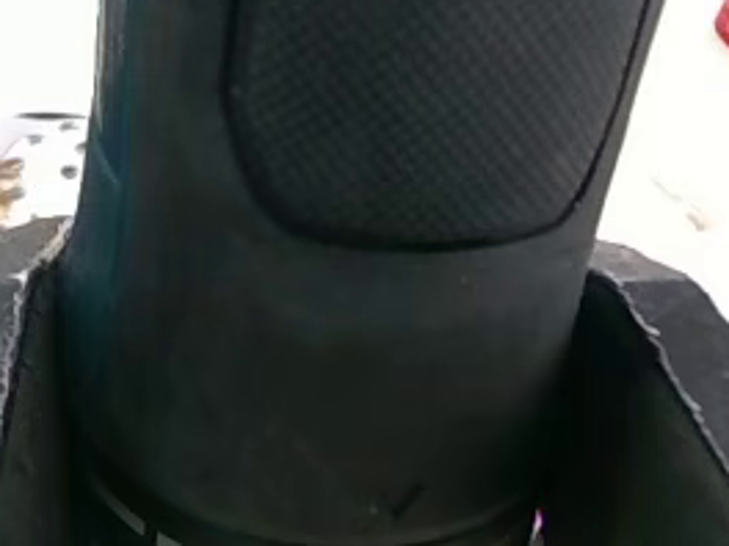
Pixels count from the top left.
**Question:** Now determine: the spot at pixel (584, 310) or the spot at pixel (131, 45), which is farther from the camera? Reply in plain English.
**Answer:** That would be the spot at pixel (584, 310).

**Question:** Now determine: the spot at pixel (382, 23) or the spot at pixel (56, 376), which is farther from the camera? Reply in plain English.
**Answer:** That would be the spot at pixel (56, 376).

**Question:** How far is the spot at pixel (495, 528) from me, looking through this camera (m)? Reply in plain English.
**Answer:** Somewhere near 0.081 m.

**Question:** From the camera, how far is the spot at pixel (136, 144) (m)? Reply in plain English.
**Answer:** Somewhere near 0.063 m.

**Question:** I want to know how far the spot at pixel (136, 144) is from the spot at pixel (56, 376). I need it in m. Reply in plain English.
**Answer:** My estimate is 0.023 m.

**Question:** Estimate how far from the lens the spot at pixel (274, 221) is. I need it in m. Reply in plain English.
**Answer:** It's 0.061 m away.

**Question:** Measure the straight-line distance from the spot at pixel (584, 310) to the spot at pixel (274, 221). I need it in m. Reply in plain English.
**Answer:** Approximately 0.030 m.

